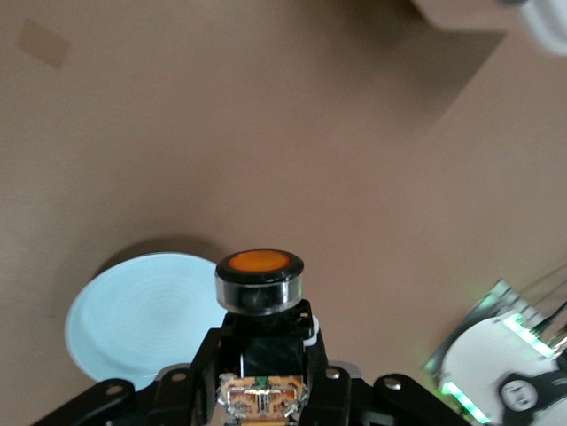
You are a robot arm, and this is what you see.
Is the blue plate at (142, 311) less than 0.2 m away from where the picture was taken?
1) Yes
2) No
2)
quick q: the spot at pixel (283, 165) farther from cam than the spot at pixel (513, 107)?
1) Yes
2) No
2)
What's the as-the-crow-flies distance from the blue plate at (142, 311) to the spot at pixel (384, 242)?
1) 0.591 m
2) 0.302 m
2)
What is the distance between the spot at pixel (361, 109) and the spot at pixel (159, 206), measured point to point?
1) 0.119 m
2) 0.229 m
2)
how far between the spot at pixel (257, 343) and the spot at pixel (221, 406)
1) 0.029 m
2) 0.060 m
1)
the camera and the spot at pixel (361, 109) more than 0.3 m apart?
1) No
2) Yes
2)
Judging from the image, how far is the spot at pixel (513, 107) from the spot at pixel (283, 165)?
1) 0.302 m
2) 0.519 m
1)
